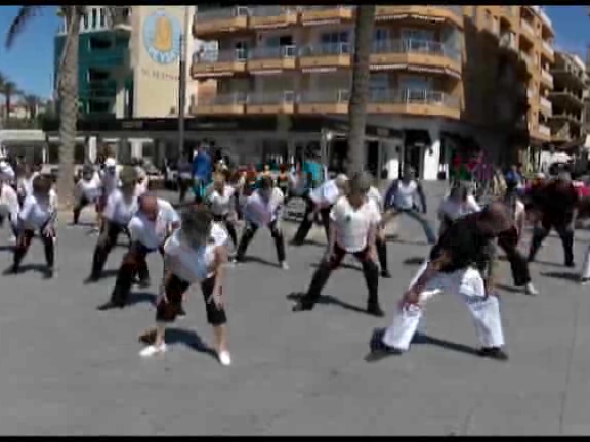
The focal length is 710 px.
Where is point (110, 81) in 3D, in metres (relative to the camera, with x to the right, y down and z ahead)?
(-1.50, -1.13, 5.84)

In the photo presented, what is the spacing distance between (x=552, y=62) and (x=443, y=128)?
7.53 ft

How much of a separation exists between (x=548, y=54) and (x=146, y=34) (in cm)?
332

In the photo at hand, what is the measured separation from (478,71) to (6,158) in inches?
148

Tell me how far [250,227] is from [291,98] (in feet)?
29.2

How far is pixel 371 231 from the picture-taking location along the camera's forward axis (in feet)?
19.6

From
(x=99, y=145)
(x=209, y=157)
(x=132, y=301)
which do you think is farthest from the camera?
(x=132, y=301)

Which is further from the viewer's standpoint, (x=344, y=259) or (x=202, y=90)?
(x=202, y=90)

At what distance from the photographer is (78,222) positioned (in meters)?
6.03

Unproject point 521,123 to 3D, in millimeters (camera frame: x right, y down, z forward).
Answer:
(1217, -525, 3759)

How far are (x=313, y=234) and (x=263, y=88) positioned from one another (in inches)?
243

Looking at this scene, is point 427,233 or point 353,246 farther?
point 427,233

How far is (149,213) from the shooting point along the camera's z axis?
5.05 m

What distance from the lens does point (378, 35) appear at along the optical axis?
21.2 meters

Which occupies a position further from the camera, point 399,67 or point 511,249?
point 399,67

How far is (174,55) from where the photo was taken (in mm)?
3747

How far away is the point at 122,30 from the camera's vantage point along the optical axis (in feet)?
10.7

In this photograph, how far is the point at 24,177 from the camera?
195 inches

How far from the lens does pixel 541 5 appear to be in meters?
1.98

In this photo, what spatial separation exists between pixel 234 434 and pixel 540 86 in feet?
9.81

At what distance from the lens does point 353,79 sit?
915cm

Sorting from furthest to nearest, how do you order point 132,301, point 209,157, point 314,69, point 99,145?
point 314,69
point 132,301
point 99,145
point 209,157

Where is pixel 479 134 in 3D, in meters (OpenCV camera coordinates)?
(1.26, -0.59, 4.80)
